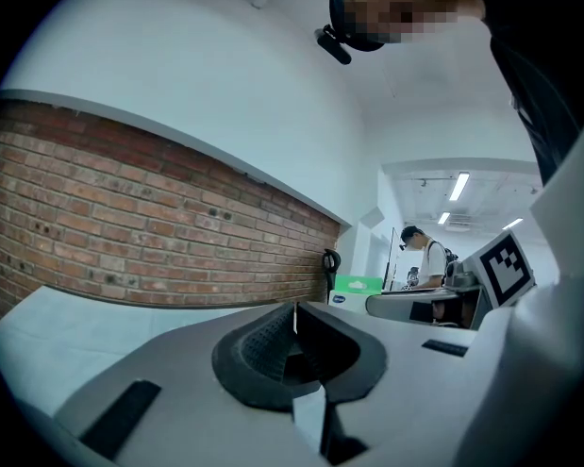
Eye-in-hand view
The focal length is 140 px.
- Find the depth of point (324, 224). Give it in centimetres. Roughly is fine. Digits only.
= 117
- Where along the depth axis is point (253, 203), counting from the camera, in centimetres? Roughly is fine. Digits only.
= 71
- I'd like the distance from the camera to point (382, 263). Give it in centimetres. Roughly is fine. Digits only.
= 252
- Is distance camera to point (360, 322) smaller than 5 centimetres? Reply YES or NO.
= NO
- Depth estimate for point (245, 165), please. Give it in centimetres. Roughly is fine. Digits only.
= 56
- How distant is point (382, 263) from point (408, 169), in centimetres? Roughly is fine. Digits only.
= 194
